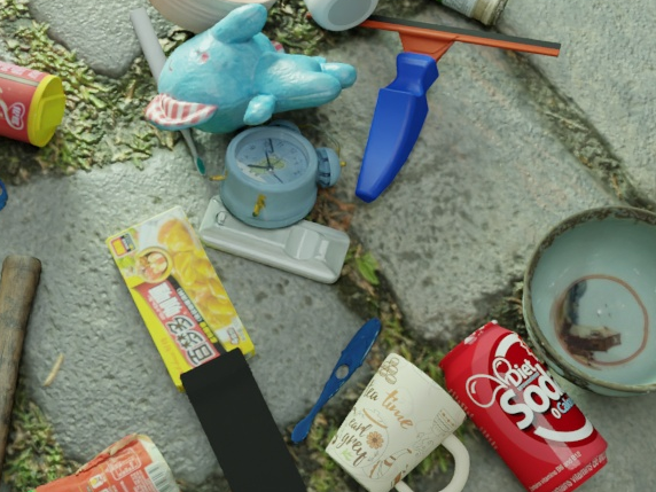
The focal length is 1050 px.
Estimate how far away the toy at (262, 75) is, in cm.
92.9
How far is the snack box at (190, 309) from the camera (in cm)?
92.5
